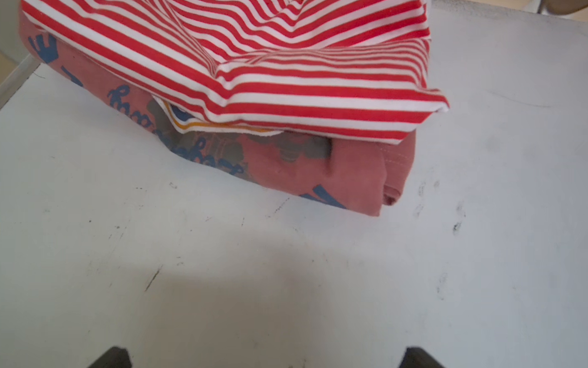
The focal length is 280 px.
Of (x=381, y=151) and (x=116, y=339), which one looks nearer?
(x=116, y=339)

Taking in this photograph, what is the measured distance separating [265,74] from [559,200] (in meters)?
0.22

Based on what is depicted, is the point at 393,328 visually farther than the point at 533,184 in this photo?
No

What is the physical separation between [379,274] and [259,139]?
0.10 metres

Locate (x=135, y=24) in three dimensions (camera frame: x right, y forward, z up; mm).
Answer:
(-85, 146, 79)

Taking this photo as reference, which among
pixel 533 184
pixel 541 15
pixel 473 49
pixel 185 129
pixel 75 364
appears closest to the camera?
pixel 75 364

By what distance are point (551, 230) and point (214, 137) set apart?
222 millimetres

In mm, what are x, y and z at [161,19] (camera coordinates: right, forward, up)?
(-78, 161, 88)

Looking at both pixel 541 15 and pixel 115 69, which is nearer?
pixel 115 69

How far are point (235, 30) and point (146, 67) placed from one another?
0.09 m

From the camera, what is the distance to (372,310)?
0.15 meters

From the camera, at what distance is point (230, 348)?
129 millimetres

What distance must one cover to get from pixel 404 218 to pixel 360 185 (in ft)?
0.16

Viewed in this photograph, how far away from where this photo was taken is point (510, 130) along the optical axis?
0.788 feet

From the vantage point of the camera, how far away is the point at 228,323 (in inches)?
5.30

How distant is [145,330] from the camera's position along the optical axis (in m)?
0.13

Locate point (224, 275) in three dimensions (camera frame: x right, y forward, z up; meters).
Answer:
(-0.039, 0.146, -0.047)

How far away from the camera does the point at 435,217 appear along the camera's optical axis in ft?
0.61

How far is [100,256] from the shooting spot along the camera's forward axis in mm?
140

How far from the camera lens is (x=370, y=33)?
0.20 meters

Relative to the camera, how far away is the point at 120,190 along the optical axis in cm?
16.2

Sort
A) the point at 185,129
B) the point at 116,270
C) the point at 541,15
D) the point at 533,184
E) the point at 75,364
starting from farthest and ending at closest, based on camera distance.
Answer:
the point at 541,15 → the point at 533,184 → the point at 185,129 → the point at 116,270 → the point at 75,364

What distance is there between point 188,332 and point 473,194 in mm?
196
